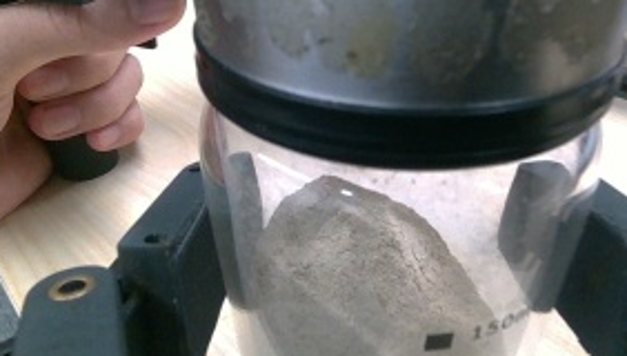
Query: The spot at pixel 194,116 from the spot at pixel 85,110, distance? I need it in mm.
Result: Approximately 59 millimeters.
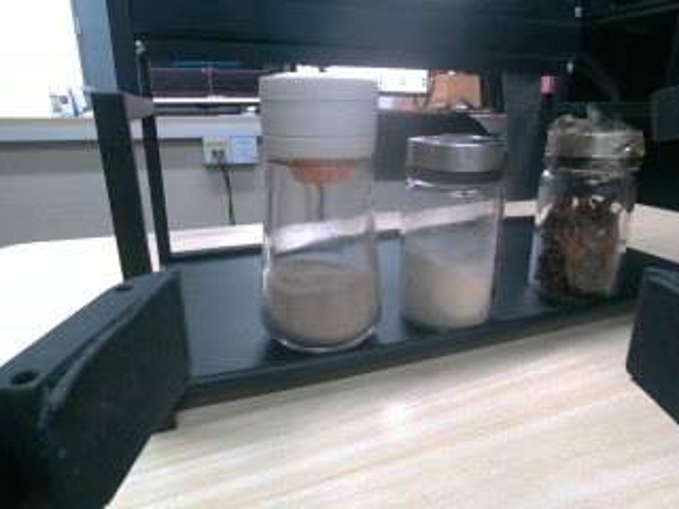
Query: The spot at pixel 105,384 from the spot at pixel 677,51, distance? I need it in mm.
Result: Approximately 536 millimeters.
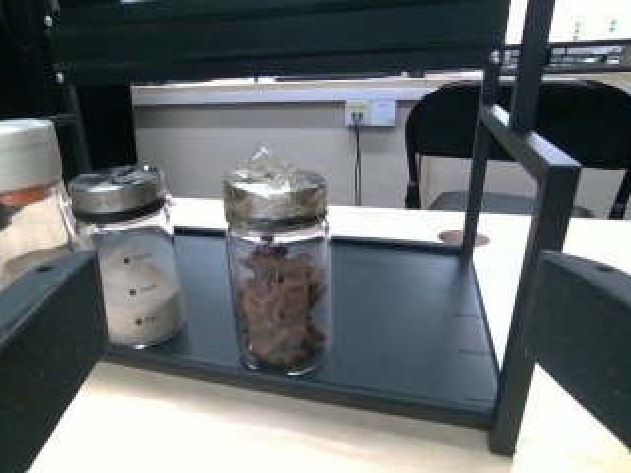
Query: The spot at pixel 184,184 from the spot at pixel 190,302, distance? I need it in mm.
Result: Approximately 1835 millimeters.
